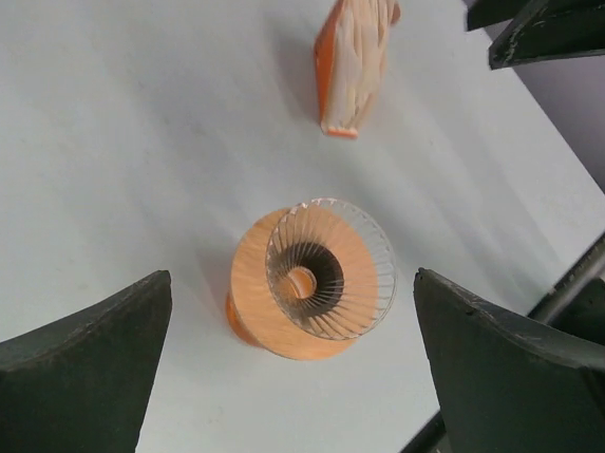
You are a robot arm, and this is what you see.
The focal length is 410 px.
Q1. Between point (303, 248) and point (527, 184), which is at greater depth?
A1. Point (527, 184).

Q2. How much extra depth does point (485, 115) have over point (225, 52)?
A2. Approx. 12.9 cm.

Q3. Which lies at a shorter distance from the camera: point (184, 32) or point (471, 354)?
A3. Point (471, 354).

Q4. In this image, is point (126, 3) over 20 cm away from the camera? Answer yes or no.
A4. Yes.

